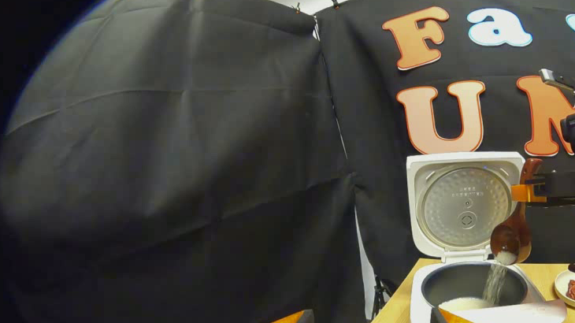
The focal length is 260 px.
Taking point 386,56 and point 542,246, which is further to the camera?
point 386,56

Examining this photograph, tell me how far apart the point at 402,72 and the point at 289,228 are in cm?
76.9

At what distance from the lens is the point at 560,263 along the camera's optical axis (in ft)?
1.244

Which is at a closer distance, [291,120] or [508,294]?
[508,294]

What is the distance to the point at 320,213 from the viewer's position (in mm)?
885

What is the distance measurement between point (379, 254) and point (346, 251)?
184 mm

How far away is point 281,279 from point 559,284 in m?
0.841

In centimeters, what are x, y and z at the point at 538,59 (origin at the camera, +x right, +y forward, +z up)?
(72.3, 45.1, 46.1)

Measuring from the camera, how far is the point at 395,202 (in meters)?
0.953

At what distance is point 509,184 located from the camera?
332 mm

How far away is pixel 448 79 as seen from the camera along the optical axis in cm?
71.6

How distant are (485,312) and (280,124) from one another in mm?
775

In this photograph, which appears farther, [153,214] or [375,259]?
[375,259]

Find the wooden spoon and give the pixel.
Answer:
(512, 239)

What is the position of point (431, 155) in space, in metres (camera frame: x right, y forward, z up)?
(0.265, 0.419, 0.022)

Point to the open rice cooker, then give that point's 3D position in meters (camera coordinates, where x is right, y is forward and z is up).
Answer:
(475, 296), at (0.393, 0.354, -0.325)

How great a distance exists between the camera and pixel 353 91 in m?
1.003

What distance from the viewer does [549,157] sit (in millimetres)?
454

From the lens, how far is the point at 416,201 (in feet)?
1.408
